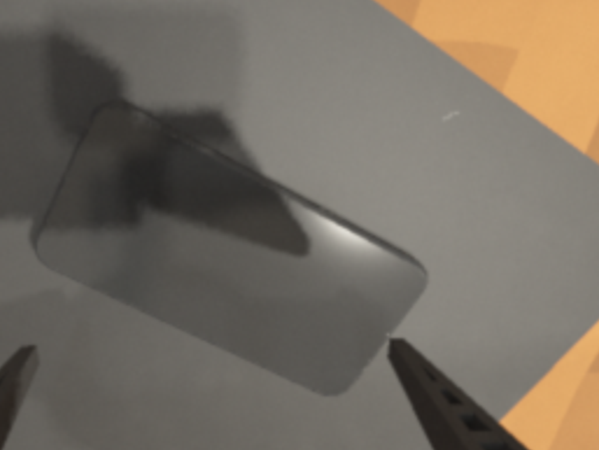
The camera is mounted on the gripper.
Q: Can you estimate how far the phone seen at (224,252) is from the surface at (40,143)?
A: about 7.7 centimeters
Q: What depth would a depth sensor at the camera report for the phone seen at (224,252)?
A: about 20.1 centimeters
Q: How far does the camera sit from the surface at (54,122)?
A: about 18.3 centimeters
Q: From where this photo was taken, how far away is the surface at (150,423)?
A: about 22.7 centimeters
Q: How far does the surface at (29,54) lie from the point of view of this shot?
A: about 17.5 centimeters
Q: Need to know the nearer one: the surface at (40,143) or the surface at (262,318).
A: the surface at (40,143)
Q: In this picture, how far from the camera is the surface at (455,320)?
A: about 23.7 centimeters
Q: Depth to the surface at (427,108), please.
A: about 20.7 centimeters
